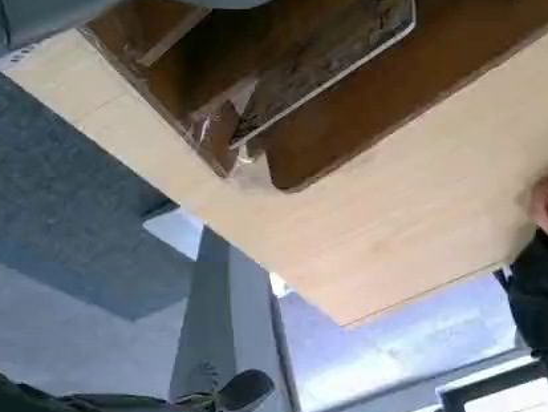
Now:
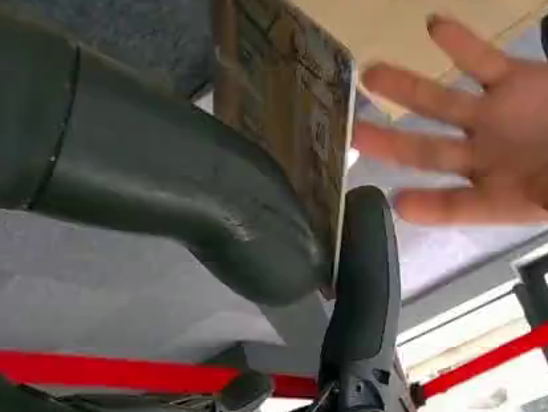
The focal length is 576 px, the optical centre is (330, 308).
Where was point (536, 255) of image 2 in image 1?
[459, 385]
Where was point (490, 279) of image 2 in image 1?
[413, 402]
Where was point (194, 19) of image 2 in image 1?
hidden
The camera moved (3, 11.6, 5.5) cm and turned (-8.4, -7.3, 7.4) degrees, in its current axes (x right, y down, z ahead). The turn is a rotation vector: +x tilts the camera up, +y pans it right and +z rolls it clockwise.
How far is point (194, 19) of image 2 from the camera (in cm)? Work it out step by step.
In image 1: hidden, so can't triangulate
Depth ≈ 131.4 cm
